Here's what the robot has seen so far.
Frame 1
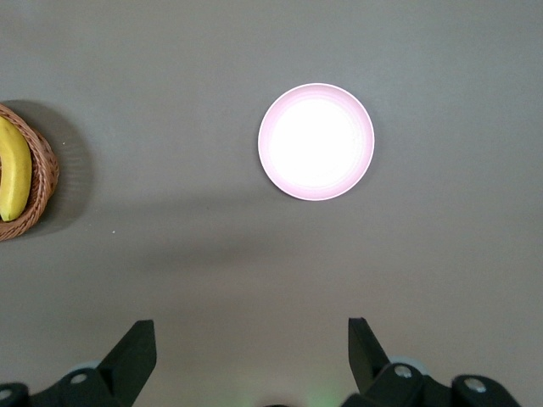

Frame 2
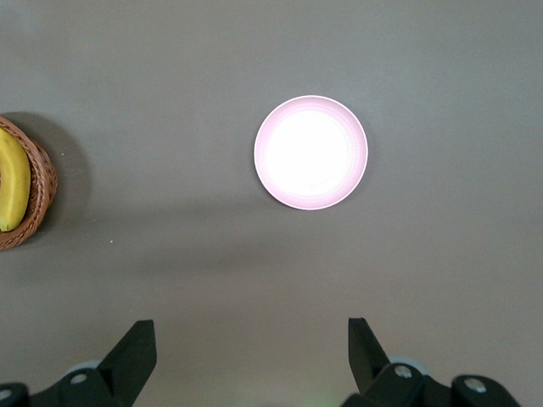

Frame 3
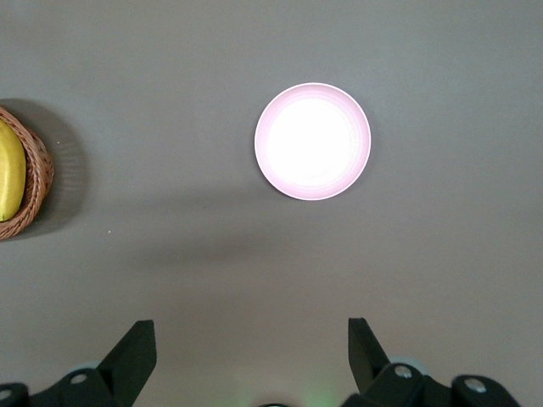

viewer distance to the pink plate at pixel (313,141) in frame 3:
57 cm
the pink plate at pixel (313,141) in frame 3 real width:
20 cm
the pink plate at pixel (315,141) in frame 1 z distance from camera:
57 cm
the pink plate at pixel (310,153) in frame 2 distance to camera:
58 cm
